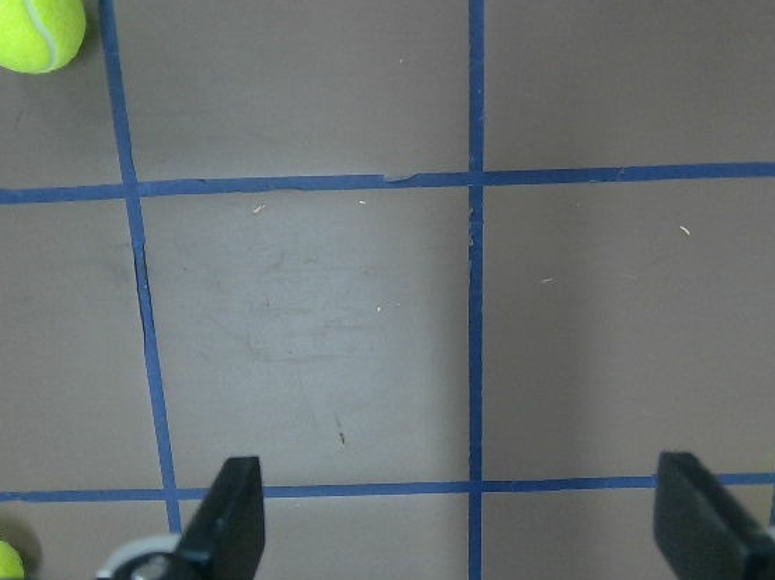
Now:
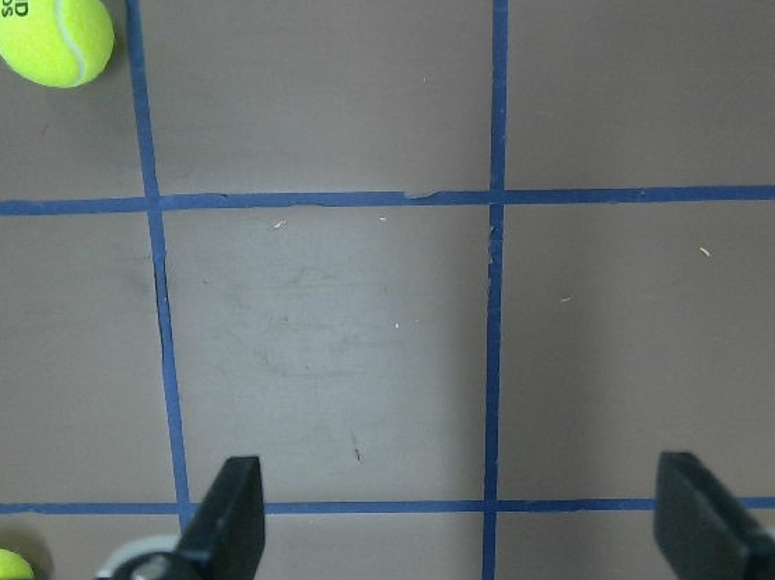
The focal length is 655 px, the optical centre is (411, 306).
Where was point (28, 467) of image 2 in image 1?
[14, 456]
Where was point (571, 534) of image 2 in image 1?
[556, 513]
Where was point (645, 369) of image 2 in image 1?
[627, 348]
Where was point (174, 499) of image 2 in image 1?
[160, 485]
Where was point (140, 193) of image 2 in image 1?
[118, 180]
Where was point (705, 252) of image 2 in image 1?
[685, 230]
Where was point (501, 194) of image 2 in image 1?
[480, 176]
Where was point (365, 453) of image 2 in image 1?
[350, 437]
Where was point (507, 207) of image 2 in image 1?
[486, 188]
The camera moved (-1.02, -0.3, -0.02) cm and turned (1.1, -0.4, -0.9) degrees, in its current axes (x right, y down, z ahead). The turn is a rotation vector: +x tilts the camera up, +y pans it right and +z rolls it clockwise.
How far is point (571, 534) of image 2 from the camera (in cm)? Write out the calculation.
In image 1: (556, 513)
Lens distortion: small
Corrected for the turn = (556, 513) rotated by (-1.1, 0.4, 0.9) degrees = (558, 530)
Parallax in x = 558 - 571 = -13 px
Pixels from centre = 558 - 411 = 147 px
Depth = (focal length * move right - pixels from centre * move ahead) / parallax = (655 * (-1.02) - 147 * (-0.02)) / (-13) = (-668.1 - (-2.94)) / (-13) = -665.16 / (-13) = 51.2 cm
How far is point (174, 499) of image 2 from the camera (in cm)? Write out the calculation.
In image 1: (160, 485)
Lens distortion: small
Corrected for the turn = (160, 485) rotated by (-1.1, 0.4, 0.9) degrees = (161, 494)
Parallax in x = 161 - 174 = -13 px
Pixels from centre = 161 - 411 = -250 px
Depth = (focal length * move right - pixels from centre * move ahead) / parallax = (655 * (-1.02) - (-250) * (-0.02)) / (-13) = (-668.1 - 5) / (-13) = -673.1 / (-13) = 51.8 cm
